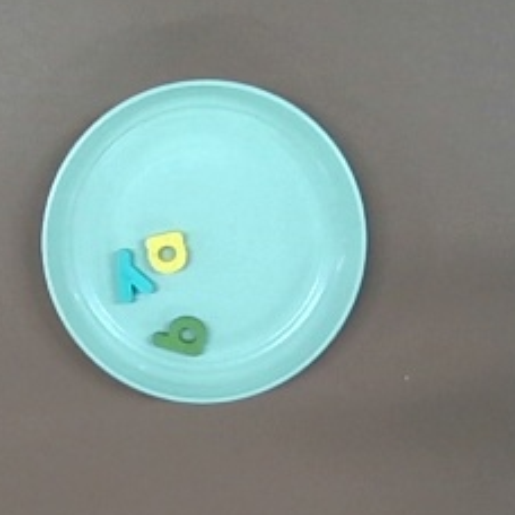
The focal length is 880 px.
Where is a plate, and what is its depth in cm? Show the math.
Position in the image: (213, 315)
Edge pixels: (89, 356), (318, 127)
Size in pixels = sqrt((318 - 89)^2 + (356 - 127)^2) = 324 px
Actual size: about 19.8 cm
Distance from the camera = focal length * actual size / size in pixels = 880 * 19.8 / 324 = 53.8 cm
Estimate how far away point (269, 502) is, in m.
0.607
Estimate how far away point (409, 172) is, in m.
0.543
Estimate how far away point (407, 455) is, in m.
0.594
